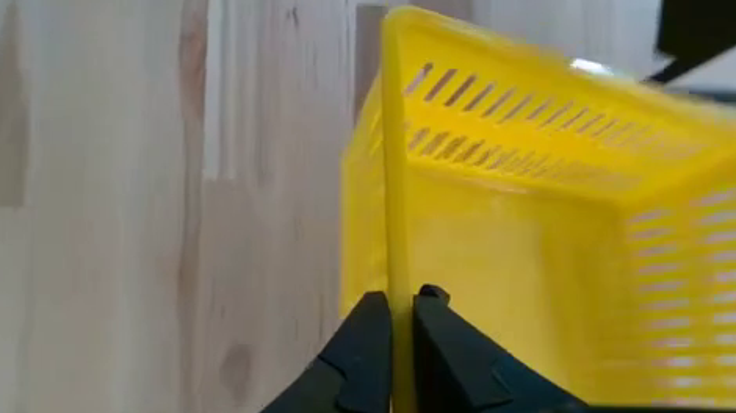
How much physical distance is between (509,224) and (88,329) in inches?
8.91

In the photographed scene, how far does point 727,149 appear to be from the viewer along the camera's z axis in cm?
20.4

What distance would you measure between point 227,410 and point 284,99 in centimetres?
18.2

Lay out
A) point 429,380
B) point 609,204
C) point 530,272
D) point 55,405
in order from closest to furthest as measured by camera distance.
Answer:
point 429,380
point 530,272
point 609,204
point 55,405

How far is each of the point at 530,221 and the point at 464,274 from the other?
1.62 inches

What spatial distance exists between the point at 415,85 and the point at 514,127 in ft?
0.144

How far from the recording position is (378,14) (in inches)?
12.46

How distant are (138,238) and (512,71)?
8.53 inches

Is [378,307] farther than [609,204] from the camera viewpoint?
No

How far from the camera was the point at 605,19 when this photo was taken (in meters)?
0.349

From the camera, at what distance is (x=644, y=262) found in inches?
8.88

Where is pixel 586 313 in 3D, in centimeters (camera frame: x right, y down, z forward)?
(8.9, 4.4, 21.0)

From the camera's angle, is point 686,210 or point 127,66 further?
point 127,66

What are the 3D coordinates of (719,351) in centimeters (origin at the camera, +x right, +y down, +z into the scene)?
(13.5, 5.6, 19.7)

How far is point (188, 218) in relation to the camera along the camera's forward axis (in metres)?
0.284

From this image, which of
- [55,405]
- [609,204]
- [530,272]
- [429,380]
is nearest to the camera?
[429,380]

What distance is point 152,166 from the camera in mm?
282

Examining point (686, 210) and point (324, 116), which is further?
point (324, 116)

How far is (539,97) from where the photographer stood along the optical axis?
17.1 centimetres

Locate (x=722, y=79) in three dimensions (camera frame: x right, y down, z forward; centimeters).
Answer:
(24.5, -8.8, 36.4)

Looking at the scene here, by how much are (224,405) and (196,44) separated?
20.7 centimetres

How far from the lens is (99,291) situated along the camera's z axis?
271mm

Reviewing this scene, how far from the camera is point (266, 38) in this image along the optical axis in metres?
0.301
